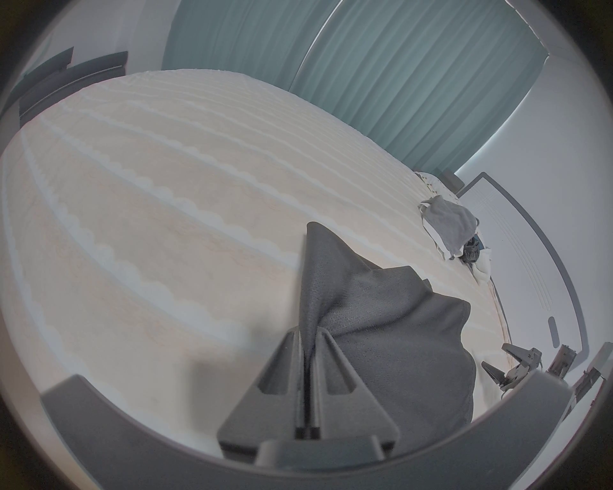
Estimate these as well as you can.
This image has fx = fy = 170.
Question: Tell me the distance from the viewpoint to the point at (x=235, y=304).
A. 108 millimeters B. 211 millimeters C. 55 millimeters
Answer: A. 108 millimeters

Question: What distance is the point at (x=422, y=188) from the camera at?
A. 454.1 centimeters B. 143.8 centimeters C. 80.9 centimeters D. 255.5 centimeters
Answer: C. 80.9 centimeters

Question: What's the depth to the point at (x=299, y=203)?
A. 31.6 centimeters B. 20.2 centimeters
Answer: B. 20.2 centimeters

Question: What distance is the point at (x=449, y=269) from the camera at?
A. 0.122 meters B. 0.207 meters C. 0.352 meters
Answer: C. 0.352 meters

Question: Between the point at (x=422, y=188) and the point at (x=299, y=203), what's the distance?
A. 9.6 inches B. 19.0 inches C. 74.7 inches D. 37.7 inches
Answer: D. 37.7 inches

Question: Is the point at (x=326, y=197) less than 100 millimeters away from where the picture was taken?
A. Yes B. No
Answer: B. No

